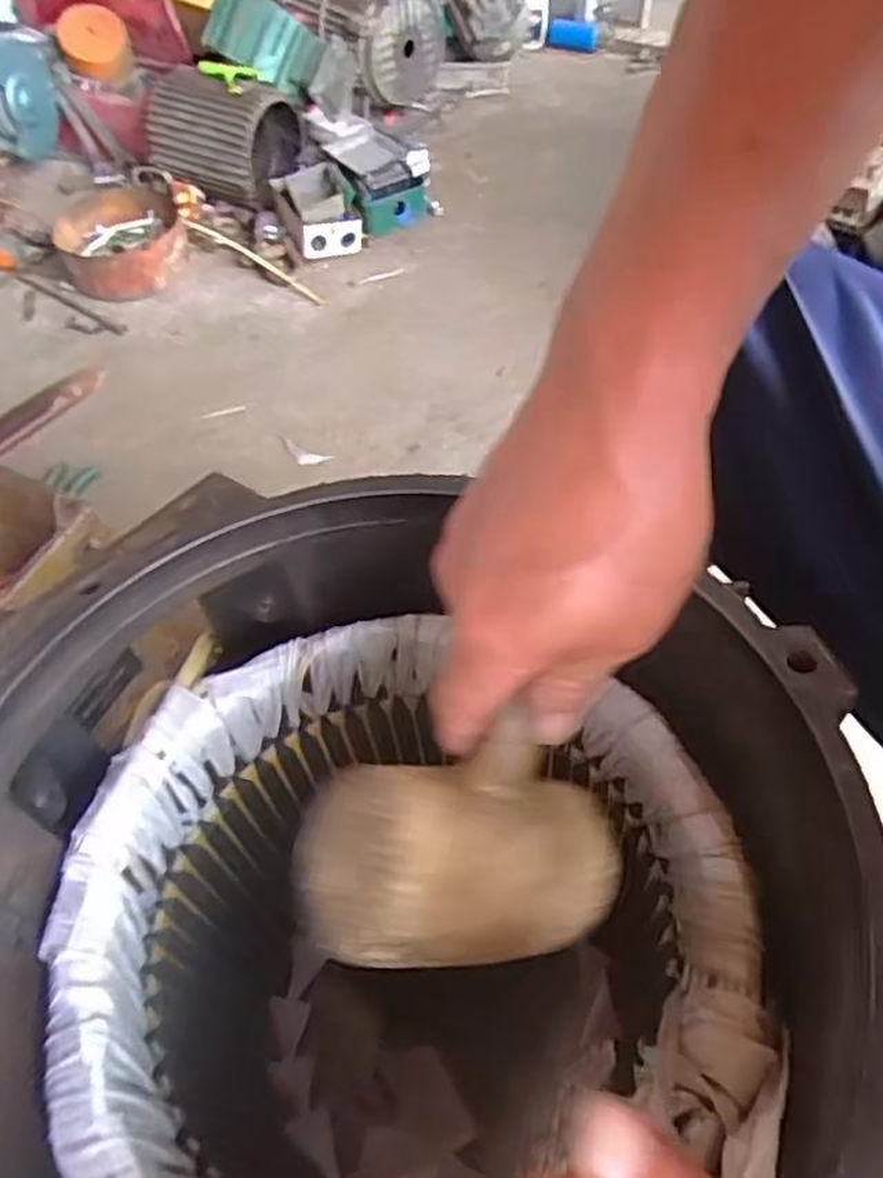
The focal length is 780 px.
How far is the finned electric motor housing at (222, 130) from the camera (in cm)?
127.1
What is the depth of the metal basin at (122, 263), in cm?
122.6
